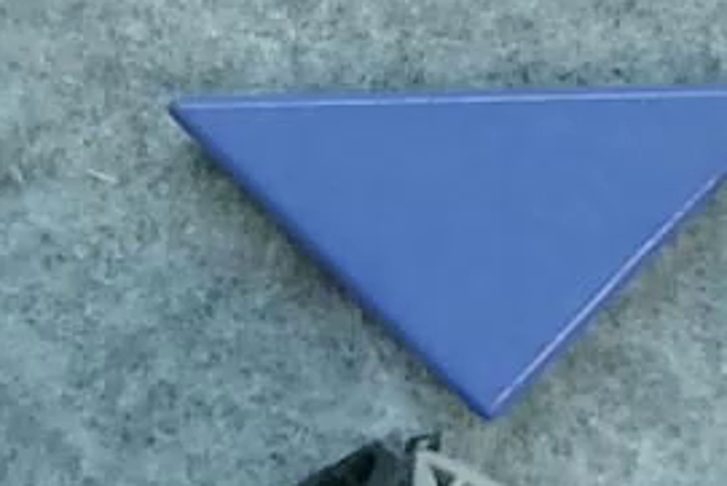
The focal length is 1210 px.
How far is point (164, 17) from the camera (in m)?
0.129
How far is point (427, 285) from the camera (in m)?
0.118
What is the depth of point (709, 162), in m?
0.118
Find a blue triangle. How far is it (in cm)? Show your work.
Position in the image: (489, 218)
Opposite edges: (484, 92), (489, 416)
Size in pixels = sqrt((489 - 484)^2 + (416 - 92)^2) = 324 px
Physical size: about 3.2 cm
Depth = focal length * physical size / size in pixels = 1210 * 3.2 / 324 = 12.0 cm
